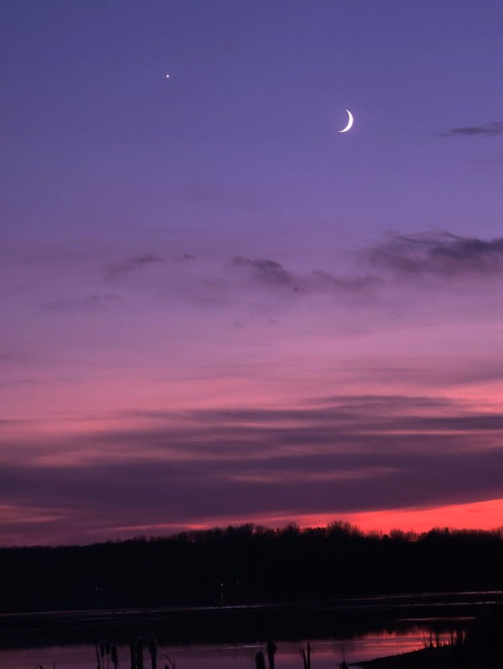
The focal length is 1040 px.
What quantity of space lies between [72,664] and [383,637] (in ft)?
74.7

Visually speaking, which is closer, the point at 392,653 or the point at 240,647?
the point at 392,653

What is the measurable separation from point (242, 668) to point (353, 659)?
6258 mm

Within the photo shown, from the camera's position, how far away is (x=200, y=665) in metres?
59.7

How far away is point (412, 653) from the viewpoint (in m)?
54.1

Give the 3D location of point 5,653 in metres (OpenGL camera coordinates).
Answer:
(-18.01, -23.33, -75.69)

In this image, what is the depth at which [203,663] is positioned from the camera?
60.8m

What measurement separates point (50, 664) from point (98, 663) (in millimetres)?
15211

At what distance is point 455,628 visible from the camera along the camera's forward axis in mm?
73500

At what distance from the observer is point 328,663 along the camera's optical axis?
183 feet

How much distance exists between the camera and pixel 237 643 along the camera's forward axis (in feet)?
244

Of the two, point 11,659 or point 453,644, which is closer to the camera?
point 453,644

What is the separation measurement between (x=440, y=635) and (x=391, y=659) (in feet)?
50.9

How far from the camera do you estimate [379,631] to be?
259ft

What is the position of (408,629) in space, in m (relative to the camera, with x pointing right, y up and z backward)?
(11.96, -22.59, -79.12)

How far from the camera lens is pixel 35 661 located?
66312mm

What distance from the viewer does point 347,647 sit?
6706 centimetres

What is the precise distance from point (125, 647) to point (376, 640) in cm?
1817

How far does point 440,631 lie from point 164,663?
2101 centimetres

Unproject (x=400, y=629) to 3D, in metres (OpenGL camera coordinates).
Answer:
(11.43, -22.76, -79.69)
